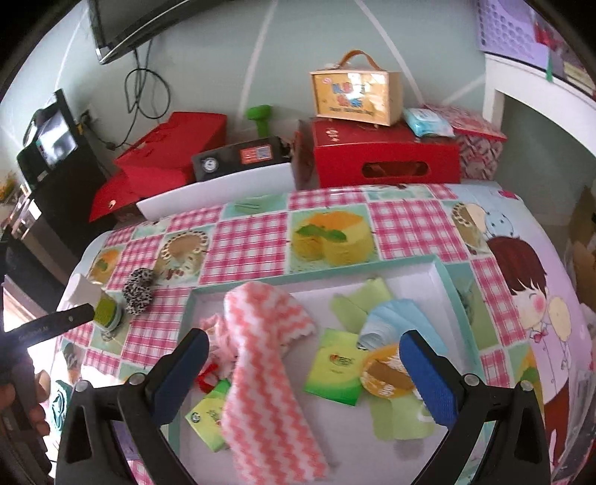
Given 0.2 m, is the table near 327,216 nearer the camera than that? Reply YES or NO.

NO

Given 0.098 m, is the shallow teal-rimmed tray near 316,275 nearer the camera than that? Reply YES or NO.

NO

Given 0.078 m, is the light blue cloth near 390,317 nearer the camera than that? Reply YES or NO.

NO

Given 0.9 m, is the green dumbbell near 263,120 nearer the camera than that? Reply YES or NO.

YES

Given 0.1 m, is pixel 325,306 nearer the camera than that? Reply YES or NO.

NO

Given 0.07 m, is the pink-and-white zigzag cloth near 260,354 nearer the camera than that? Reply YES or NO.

NO

